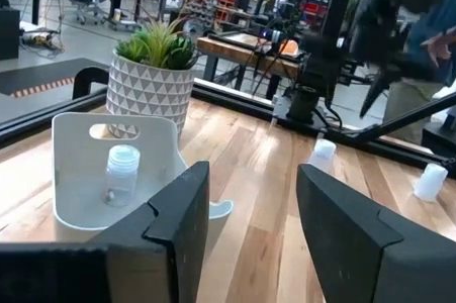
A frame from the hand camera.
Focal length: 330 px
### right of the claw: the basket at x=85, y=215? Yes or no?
no

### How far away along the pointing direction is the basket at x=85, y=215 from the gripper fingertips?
19.4 cm

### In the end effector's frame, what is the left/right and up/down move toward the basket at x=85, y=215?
left 16.2 cm; down 15.4 cm

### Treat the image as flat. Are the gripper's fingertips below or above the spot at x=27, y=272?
above

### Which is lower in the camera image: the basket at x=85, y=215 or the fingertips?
the basket at x=85, y=215

